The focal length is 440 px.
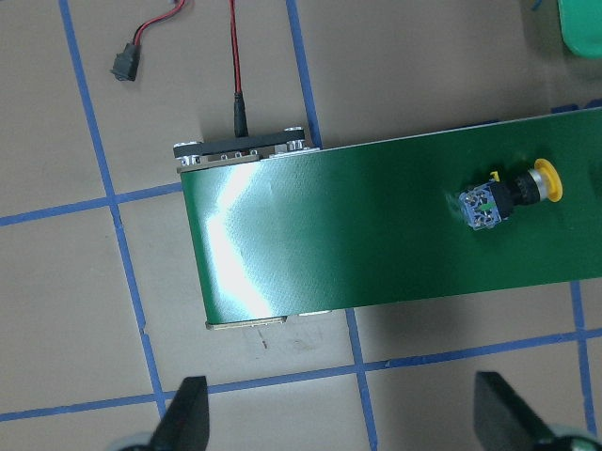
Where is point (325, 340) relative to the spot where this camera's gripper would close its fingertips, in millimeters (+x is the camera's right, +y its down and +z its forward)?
(13, 71, 334)

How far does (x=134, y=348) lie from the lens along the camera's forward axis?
0.514 m

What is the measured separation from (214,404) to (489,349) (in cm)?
32.0

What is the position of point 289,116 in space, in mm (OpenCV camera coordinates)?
(-15, -119, 464)

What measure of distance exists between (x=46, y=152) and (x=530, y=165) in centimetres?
50.1

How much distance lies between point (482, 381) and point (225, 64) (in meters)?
0.416

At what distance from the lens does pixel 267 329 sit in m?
0.498

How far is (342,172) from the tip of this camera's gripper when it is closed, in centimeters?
26.0

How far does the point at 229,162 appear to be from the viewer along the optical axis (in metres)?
0.404

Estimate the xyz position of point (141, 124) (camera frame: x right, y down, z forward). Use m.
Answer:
(-0.178, -0.113, 0.478)

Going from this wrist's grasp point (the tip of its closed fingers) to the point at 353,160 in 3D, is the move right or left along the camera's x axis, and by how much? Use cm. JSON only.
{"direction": "right", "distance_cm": 3.2}

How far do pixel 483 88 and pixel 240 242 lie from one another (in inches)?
11.43

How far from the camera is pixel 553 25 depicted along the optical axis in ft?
1.415

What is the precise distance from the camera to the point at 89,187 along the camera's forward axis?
0.492m

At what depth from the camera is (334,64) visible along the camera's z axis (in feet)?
1.488

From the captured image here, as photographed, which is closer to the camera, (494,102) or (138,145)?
(494,102)

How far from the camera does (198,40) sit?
461 mm

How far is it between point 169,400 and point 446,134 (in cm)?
42.8

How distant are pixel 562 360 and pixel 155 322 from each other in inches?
17.98

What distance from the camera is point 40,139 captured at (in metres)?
0.489

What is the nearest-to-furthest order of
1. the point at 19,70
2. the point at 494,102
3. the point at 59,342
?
the point at 494,102 < the point at 19,70 < the point at 59,342

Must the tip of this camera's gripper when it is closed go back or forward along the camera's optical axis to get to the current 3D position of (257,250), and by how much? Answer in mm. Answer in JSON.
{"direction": "forward", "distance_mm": 251}

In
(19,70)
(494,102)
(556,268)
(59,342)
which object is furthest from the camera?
(59,342)

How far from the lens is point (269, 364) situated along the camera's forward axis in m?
0.504

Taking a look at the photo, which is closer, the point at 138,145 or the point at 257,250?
the point at 257,250

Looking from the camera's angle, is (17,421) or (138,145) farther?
(17,421)

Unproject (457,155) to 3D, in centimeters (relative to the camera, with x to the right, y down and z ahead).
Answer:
(13.6, -6.4, 38.6)
